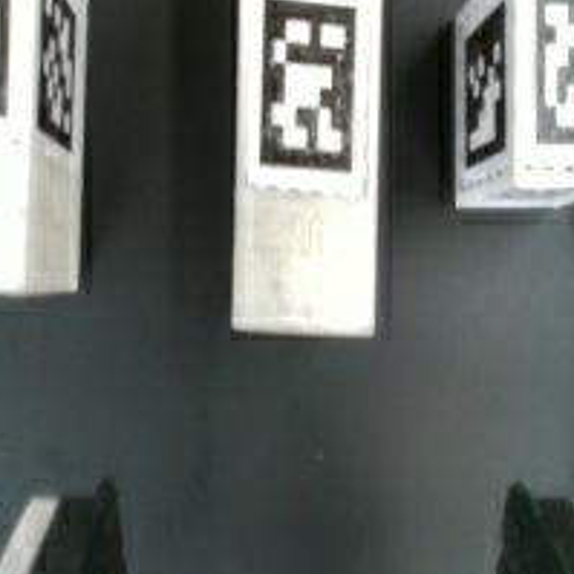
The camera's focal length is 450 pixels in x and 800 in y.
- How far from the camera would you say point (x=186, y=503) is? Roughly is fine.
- 124 mm
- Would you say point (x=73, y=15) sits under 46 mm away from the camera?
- no
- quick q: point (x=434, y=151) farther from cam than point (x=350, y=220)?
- yes
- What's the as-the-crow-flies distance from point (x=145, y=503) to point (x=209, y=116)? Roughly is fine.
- 61 mm
